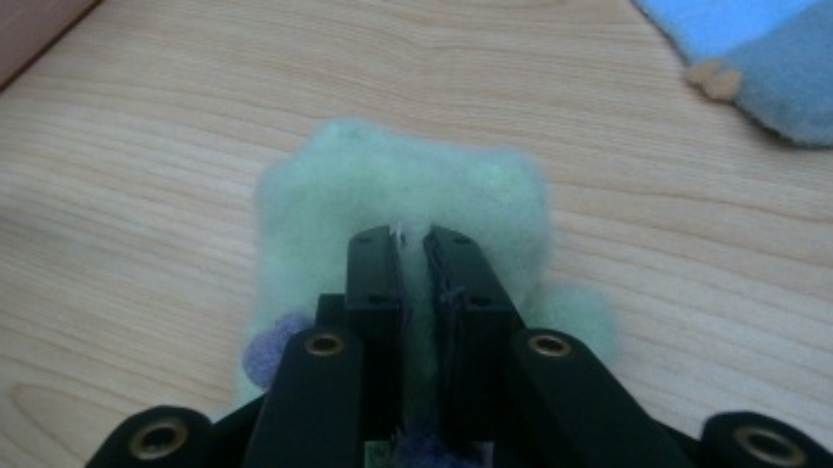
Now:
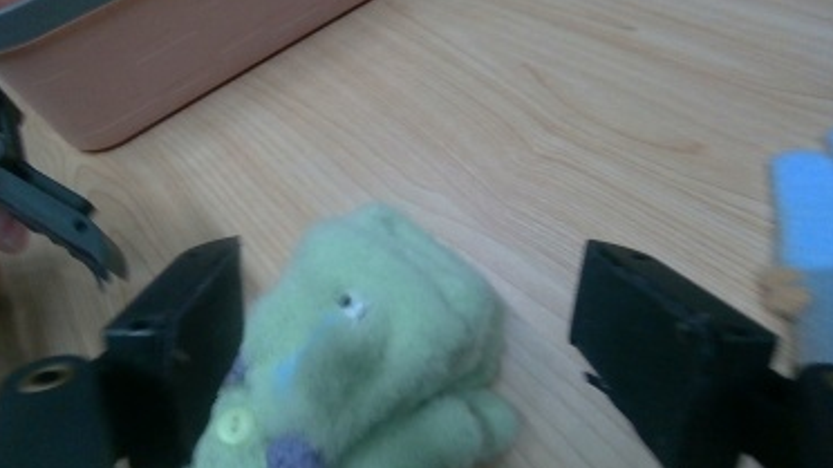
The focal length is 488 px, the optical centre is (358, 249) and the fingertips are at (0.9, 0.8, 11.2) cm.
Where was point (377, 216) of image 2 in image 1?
[342, 132]
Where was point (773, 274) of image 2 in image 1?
[695, 72]
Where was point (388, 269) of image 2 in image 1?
[407, 173]
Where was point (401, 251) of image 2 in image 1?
[409, 149]
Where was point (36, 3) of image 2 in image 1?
out of view
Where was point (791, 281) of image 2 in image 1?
[715, 69]
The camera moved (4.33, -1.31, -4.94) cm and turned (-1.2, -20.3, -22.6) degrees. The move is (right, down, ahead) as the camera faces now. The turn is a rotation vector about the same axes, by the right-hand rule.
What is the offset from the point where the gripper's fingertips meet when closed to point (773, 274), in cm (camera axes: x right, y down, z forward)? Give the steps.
Same point in image 1: (695, 72)
Lens distortion: small
Without the rotation = (695, 72) rotated by (1.2, 20.3, 22.6) degrees = (1133, 231)
Shift in x = 1133 - 773 = 360 px
Pixels from centre = 1133 - 358 = 775 px
Depth = (focal length * move right - pixels from centre * move ahead) / shift = (488 * 4.33 - 775 * (-4.94)) / 360 = (2113.04 - (-3828.5)) / 360 = 5941.54 / 360 = 16.5 cm
Right of the camera ≈ 14.2 cm
Down from the camera ≈ 0.8 cm
From the fingertips = (right, down, depth) - fingertips = (14.2, 0.8, 16.5) - (0.9, 0.8, 11.2) = (13.3, 0.0, 5.3) cm
Between the fingers? no
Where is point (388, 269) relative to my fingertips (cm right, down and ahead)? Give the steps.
Same point in image 1: (407, 173)
Lens distortion: small
Without the rotation = (407, 173) rotated by (1.2, 20.3, 22.6) degrees = (624, 218)
Shift in x = 624 - 388 = 236 px
Pixels from centre = 624 - 358 = 266 px
Depth = (focal length * move right - pixels from centre * move ahead) / shift = (488 * 4.33 - 266 * (-4.94)) / 236 = (2113.04 - (-1314.04)) / 236 = 3427.08 / 236 = 14.5 cm
Right of the camera = (x - centre x) * depth / focal length = (388 - 358) * 14.5 / 488 = 0.9 cm
Down from the camera = (y - centre y) * depth / focal length = (269 - 249) * 14.5 / 488 = 0.6 cm
From the fingertips = (right, down, depth) - fingertips = (0.9, 0.6, 14.5) - (0.9, 0.8, 11.2) = (0.0, -0.2, 3.3) cm
Between the fingers? no
